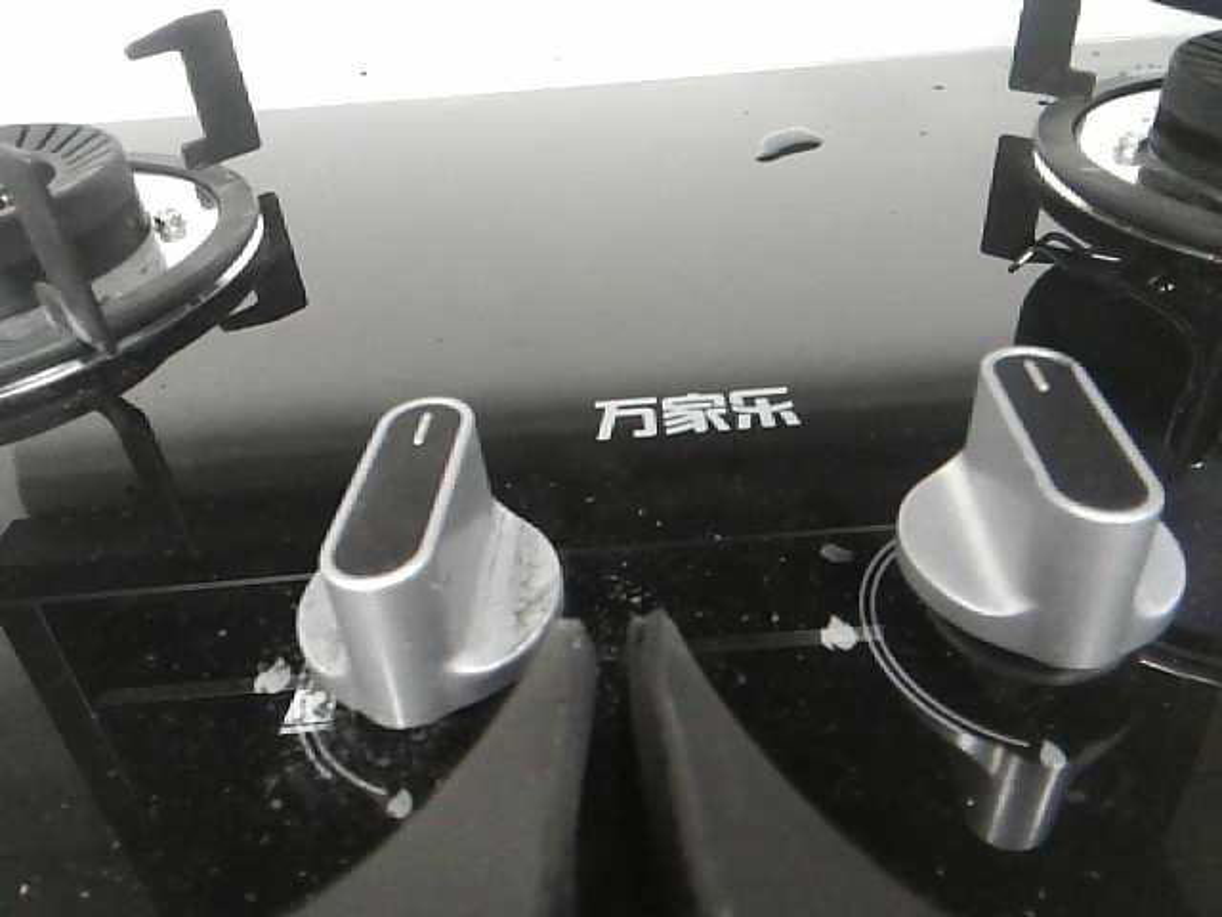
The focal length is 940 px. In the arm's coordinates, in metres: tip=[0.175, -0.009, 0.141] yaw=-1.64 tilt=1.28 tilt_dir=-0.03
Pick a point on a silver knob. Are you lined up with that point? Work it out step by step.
Silver knob: at (424, 553)
Going straight down, the gripper lands at: (631, 849)
Error right in the picture ≈ -0.027 m
Error up in the picture ≈ 0.025 m
Picture right, in the arm's axes = (cos(yaw), sin(yaw)) = (cos(-1.64), sin(-1.64)) = (-0.069, -0.998)
Picture up, in the arm's axes = (-sin(yaw), cos(yaw)) = (0.998, -0.069)
Move = error right × picture right + error up × picture up = -0.027 × (-0.069, -0.998) + 0.025 × (0.998, -0.069) = (0.027, 0.025) m
Goal = tip + move = (0.175, -0.009) + (0.027, 0.025) = (0.202, 0.016) m
Distance to move = √(0.027² + 0.025²) = 0.037 m
Lined up (within 0.02 m)? 0.037 ≥ 0.02, so no
